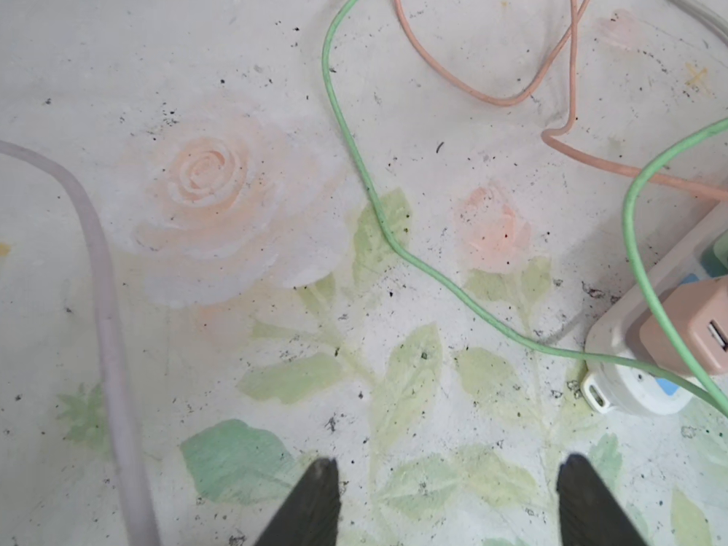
Taking depth into account, the surface at x=701, y=495 and the surface at x=549, y=303 are 124mm apart.
The surface at x=248, y=475 and the surface at x=237, y=528 are 19mm apart.
Looking through the camera, the surface at x=248, y=475 is about 238mm away.
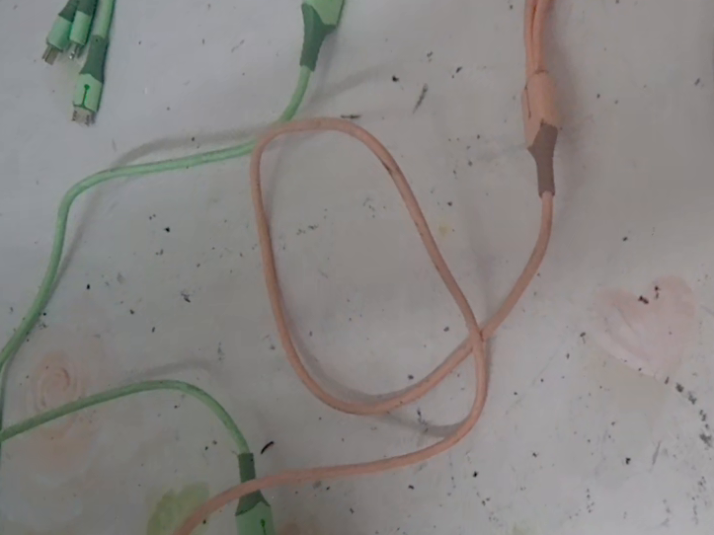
Taking depth into account, the surface at x=203, y=339 and the surface at x=53, y=27 are 160mm apart.
The surface at x=117, y=471 and the surface at x=83, y=296 are 79mm apart.
Looking through the camera, the surface at x=83, y=296 is about 367mm away.
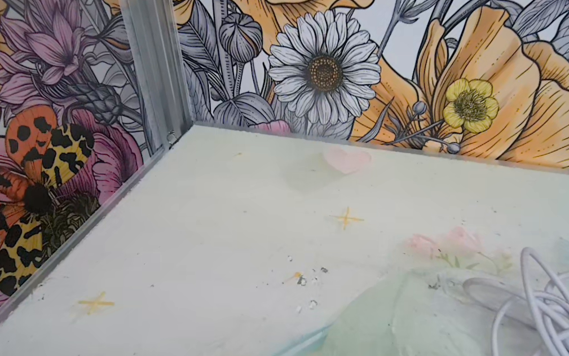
Taking depth into account, the surface at x=282, y=20 and the surface at x=552, y=138 are 325mm apart.
The surface at x=160, y=335 and the surface at x=97, y=121 are 251mm apart.
Looking through the camera, the surface at x=54, y=173 is about 368mm away.
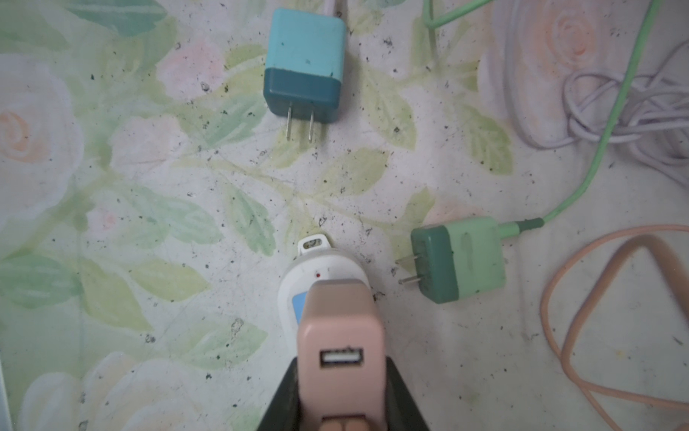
Taking depth into account, the surface at x=251, y=183 and the surface at x=182, y=61 are 78mm apart.
The surface at x=619, y=5 and the surface at x=399, y=6 are 158mm apart.
Looking through the camera, the surface at x=392, y=75 is about 168mm away.
